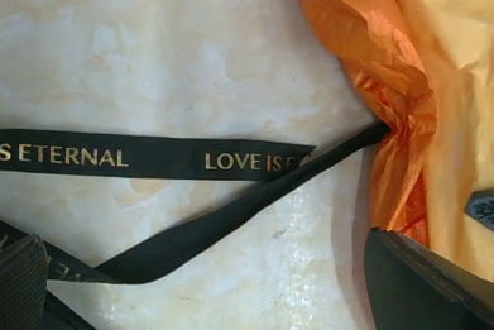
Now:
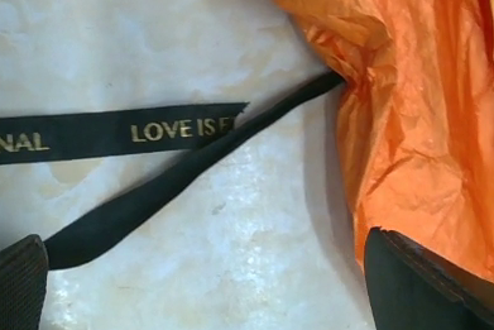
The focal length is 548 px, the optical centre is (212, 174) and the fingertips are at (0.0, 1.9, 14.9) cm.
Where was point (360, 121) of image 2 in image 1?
[396, 165]
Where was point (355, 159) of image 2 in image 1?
[385, 203]
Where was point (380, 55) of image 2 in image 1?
[421, 103]
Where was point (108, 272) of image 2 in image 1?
[170, 282]
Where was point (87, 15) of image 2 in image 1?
[176, 43]
